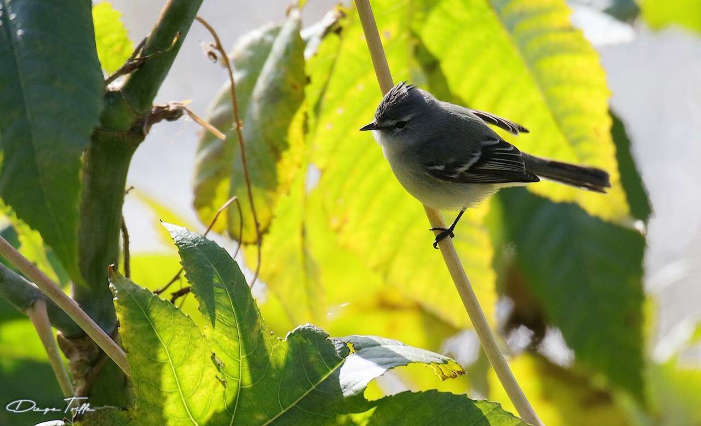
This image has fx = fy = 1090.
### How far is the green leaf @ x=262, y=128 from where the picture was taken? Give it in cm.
48.7

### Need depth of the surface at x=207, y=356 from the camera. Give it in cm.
38.6

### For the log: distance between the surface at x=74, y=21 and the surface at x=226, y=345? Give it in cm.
12.4

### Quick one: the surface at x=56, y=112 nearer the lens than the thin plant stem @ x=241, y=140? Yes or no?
yes

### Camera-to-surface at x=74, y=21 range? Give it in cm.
37.1

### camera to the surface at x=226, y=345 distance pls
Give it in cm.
38.7

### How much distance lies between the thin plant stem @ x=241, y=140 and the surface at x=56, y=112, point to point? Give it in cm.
13.0

